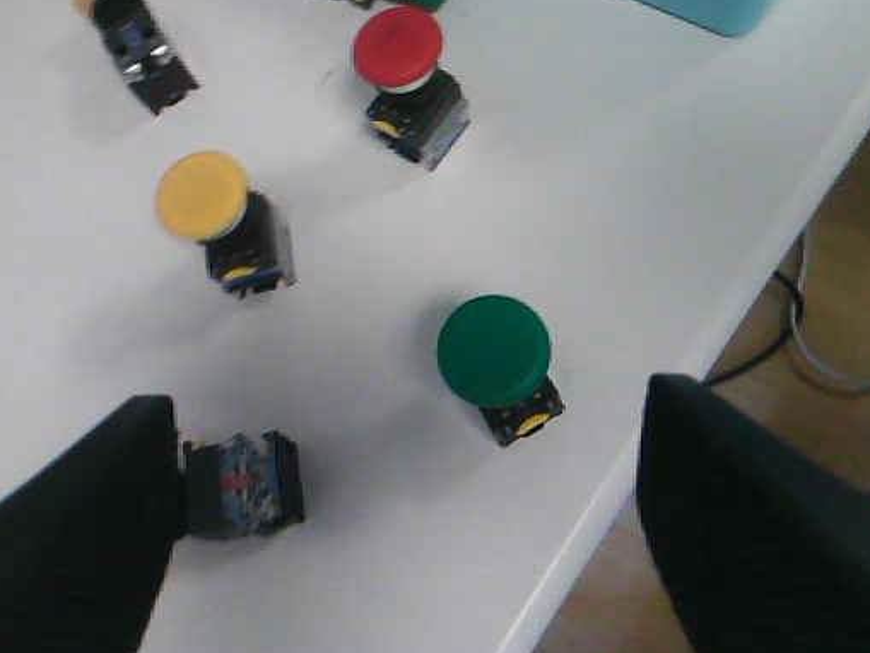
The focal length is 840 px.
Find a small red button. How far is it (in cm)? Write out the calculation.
Position in the image: (399, 45)
Edge pixels: (354, 62), (442, 33)
Span in pixels = √((442 - 354)² + (62 - 33)²) = 93 px
Actual span ≈ 3.8 cm
Distance from the camera = focal length × actual span / span in pixels = 840 × 3.8 / 93 = 34.3 cm
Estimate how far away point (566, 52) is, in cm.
40.8
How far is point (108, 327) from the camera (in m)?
0.397
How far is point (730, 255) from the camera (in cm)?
35.0
